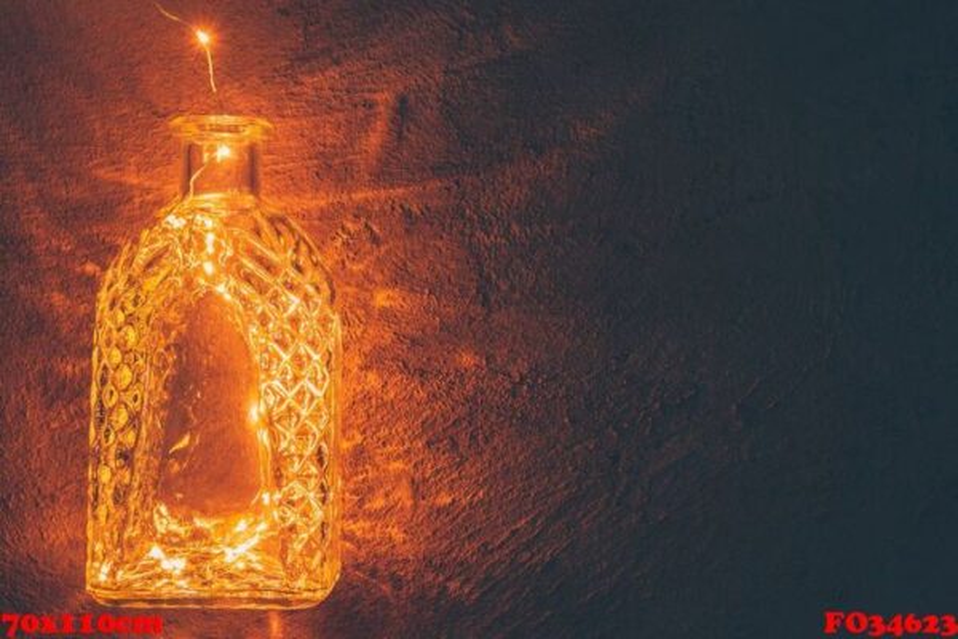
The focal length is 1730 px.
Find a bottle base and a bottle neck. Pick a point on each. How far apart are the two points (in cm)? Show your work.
Bottle base: pixel (211, 598), depth: about 61.0 cm
Bottle neck: pixel (219, 168), depth: about 63.2 cm
Gap across the image: about 15.3 cm
Depth gap = 63.2 - 61.0 = 2.2 cm
Total distance = sqrt(gap across the image^2 + depth gap^2) = sqrt(15.3^2 + 2.2^2) = 15.5 cm
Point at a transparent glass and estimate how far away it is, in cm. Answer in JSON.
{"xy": [216, 400], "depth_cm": 63.4}
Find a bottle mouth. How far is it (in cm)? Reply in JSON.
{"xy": [221, 128], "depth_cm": 62.4}
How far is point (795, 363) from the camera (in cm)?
66.8
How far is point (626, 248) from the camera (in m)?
0.674
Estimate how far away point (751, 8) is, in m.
0.678
